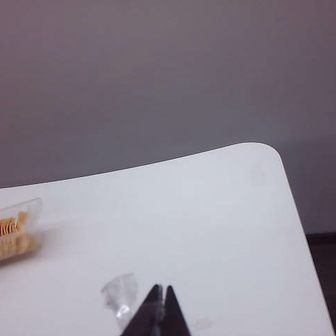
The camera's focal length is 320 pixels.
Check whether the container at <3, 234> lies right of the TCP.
no
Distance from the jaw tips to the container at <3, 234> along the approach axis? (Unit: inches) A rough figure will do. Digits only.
8
